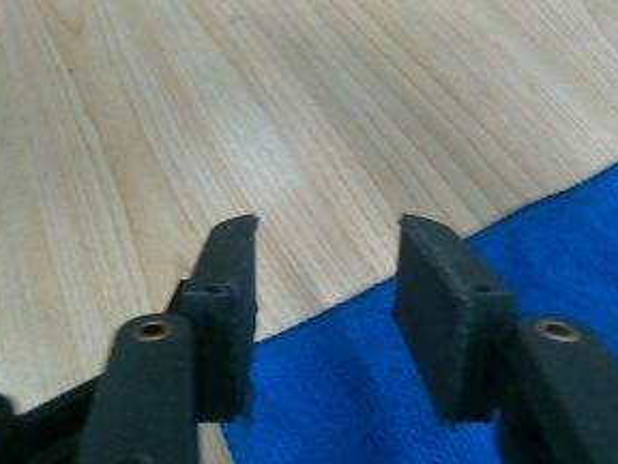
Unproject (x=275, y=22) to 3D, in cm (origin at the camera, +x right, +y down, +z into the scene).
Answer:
(-1.6, -10.2, 22.5)

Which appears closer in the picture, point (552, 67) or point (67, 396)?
point (67, 396)

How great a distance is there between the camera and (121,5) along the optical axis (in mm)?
231

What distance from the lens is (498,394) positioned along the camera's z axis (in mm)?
73

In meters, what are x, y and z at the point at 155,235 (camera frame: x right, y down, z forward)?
(-0.055, 0.001, 0.165)

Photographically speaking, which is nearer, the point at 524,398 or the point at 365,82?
the point at 524,398

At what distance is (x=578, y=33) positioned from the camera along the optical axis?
0.225m

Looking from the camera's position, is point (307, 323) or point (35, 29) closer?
point (307, 323)

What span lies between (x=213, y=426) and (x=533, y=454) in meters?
0.093

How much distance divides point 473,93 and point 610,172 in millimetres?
62

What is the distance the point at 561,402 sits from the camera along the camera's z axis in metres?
0.056

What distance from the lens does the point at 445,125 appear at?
0.194m

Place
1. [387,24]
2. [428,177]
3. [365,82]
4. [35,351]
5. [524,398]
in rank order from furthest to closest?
[387,24], [365,82], [428,177], [35,351], [524,398]

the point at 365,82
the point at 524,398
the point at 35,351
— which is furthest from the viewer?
the point at 365,82

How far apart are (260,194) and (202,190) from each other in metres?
0.022

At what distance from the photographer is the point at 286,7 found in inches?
9.13

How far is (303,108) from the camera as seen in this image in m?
0.197

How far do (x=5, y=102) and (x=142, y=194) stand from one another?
0.085 metres

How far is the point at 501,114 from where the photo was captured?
0.197 metres

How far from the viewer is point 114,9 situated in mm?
229

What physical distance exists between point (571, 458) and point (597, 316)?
117 millimetres

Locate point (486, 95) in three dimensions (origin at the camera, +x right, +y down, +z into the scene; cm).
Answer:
(7.6, -5.9, 20.3)
